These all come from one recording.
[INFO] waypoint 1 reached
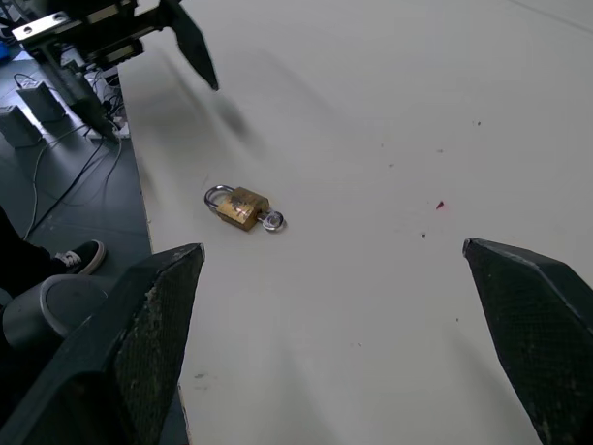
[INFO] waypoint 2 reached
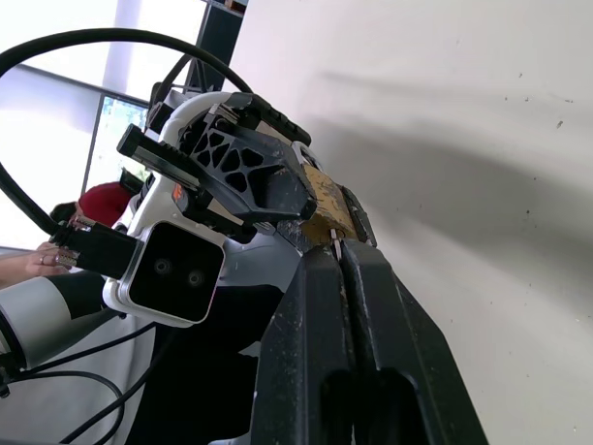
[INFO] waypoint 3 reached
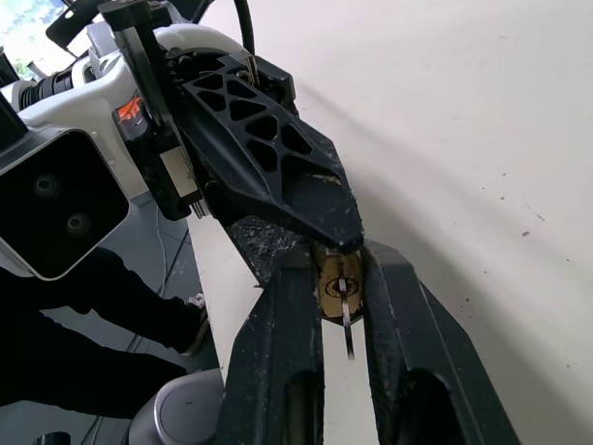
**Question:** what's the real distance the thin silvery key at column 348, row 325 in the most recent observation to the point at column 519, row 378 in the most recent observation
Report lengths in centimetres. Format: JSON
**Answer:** {"answer_cm": 8.8}

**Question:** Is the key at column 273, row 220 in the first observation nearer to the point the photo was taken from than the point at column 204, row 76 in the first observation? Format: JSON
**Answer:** {"answer": true}

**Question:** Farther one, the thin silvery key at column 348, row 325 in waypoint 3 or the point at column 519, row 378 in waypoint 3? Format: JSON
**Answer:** {"answer": "point at column 519, row 378 in waypoint 3"}

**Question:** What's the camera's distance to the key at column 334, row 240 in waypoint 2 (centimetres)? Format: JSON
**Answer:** {"answer_cm": 10.0}

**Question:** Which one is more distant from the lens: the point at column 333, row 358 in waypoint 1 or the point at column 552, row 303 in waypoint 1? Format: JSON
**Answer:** {"answer": "point at column 333, row 358 in waypoint 1"}

